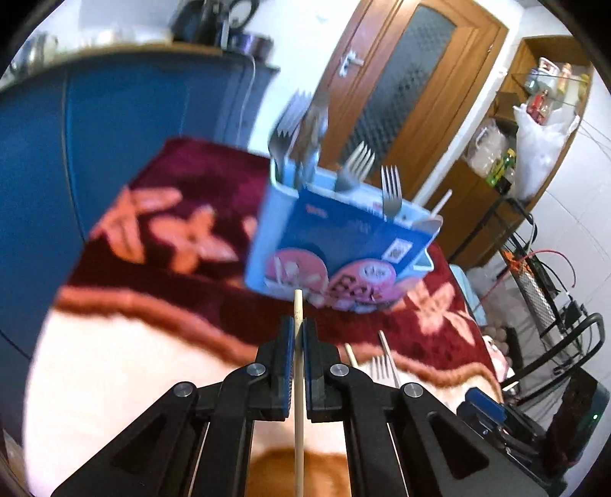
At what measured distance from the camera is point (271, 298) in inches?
8.80

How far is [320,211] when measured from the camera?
0.527ft

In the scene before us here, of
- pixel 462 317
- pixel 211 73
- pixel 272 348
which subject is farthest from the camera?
pixel 211 73

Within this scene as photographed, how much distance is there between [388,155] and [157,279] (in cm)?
145.7

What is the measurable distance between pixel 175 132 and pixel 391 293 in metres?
0.84

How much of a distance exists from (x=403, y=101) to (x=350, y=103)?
1.050ft

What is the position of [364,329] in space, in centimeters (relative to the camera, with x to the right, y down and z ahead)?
(6.8, 7.2, 23.6)

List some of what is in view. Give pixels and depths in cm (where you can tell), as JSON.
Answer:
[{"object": "wooden door", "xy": [401, 88], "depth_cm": 99.1}, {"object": "wooden chopstick", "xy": [298, 382]}, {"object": "pale blue utensil box", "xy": [340, 252], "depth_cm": 18.4}]

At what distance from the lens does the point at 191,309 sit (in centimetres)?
18.2

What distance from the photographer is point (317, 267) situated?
19.4 centimetres

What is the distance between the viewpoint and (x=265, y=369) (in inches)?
3.12

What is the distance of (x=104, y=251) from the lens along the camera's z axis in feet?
0.62

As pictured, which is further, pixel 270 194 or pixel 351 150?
pixel 351 150

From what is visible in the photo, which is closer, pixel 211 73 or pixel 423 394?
pixel 423 394

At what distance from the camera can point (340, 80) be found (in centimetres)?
104.3

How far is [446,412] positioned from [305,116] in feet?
0.66

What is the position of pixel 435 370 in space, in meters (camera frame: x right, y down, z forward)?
(0.164, 0.131, 0.229)

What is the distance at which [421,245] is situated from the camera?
18.7 cm
